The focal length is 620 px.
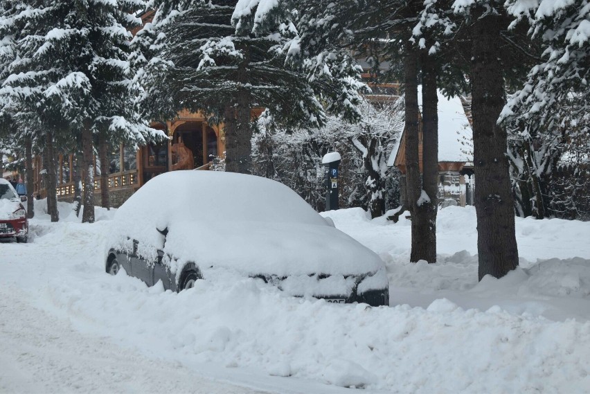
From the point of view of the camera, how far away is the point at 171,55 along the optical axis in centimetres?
1389

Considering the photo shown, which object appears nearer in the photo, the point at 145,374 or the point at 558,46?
the point at 145,374

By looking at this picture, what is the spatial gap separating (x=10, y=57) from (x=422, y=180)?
1867 cm

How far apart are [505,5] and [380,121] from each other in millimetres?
18842

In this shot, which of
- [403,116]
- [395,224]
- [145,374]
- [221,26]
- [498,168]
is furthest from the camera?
[403,116]

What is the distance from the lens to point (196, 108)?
16234mm

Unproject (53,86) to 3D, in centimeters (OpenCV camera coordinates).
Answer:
(-788, -362, 2012)

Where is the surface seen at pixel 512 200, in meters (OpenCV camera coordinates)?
(2.96, 0.05, 8.41)

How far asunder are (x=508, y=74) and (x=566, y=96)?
11.6 ft

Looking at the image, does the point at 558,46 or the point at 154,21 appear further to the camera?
the point at 154,21

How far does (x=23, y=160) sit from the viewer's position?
1470 inches

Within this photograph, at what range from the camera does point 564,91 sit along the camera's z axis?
7207 mm

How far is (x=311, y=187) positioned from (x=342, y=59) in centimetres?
1797

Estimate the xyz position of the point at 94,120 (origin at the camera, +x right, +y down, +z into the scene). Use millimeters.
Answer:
(-7459, -2834, 22922)

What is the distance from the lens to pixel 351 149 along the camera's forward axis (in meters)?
26.5

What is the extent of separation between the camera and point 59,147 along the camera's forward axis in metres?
27.5

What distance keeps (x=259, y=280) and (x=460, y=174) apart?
875 inches

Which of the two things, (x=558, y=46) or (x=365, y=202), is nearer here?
(x=558, y=46)

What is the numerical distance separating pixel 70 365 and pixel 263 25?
5.76 m

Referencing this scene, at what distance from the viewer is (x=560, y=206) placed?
64.4 ft

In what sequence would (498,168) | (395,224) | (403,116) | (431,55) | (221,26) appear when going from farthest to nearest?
1. (403,116)
2. (395,224)
3. (221,26)
4. (431,55)
5. (498,168)

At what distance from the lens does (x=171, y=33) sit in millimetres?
13930

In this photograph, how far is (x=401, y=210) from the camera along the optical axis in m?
21.4
